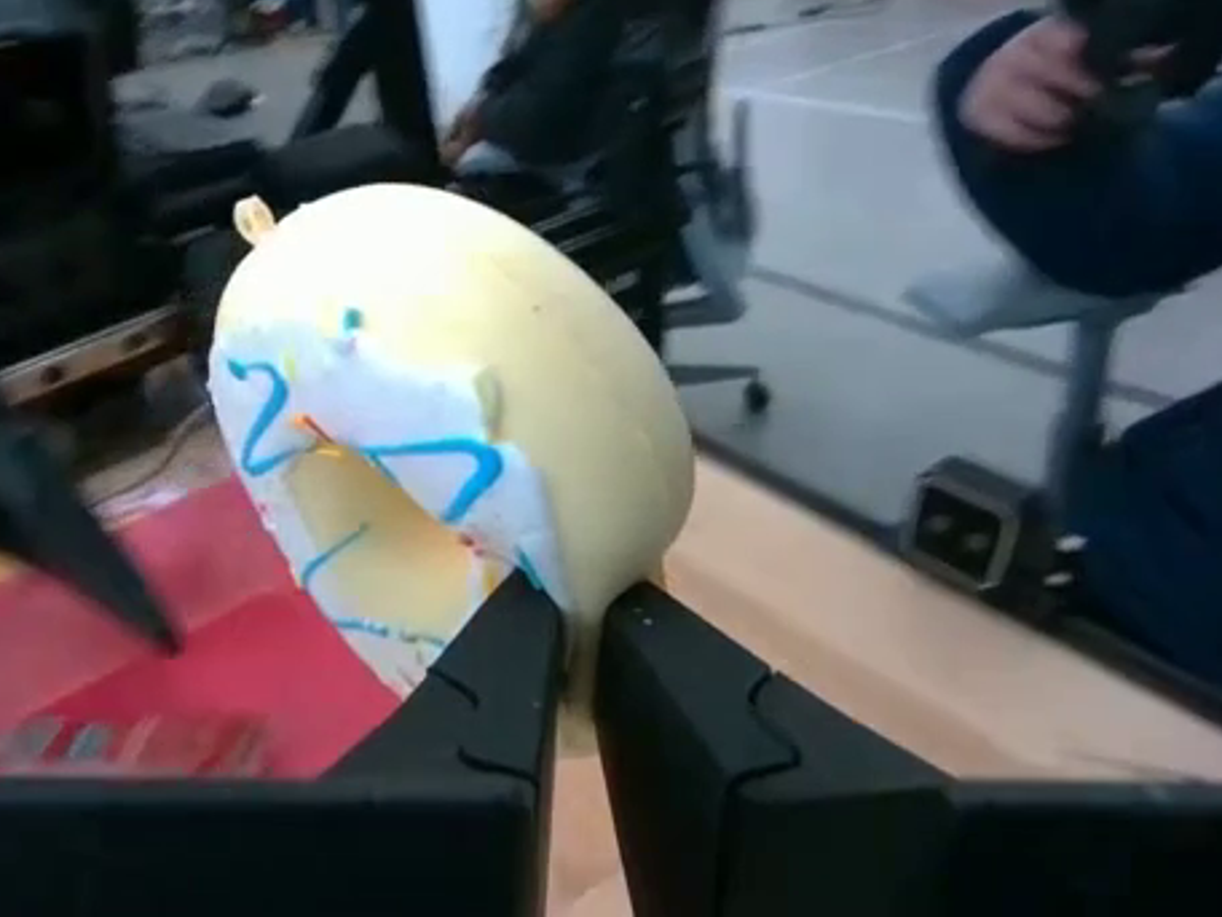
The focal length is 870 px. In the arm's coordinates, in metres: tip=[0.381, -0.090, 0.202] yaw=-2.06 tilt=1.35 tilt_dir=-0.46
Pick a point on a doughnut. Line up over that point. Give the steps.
Doughnut: at (435, 462)
Spot straight below the gripper: (575, 594)
Gap right in the picture ~ -0.013 m
Gap up in the picture ~ -0.006 m (measured in the arm's xy plane; from this camera angle, the point appears above the landing spot)
Picture right, in the arm's axes = (cos(yaw), sin(yaw)) = (cos(-2.06), sin(-2.06)) = (-0.470, -0.883)
Picture up, in the arm's axes = (-sin(yaw), cos(yaw)) = (0.883, -0.470)
Move = gap right * picture right + gap up * picture up = -0.013 * (-0.470, -0.883) + (-0.006) * (0.883, -0.470) = (0.001, 0.014) m
Goal = tip + move = (0.381, -0.090) + (0.001, 0.014) = (0.382, -0.076) m
Distance to move = sqrt(0.001**2 + 0.014**2) = 0.014 m
Lined up before the move (within 0.02 m)? 0.014 < 0.02, so yes
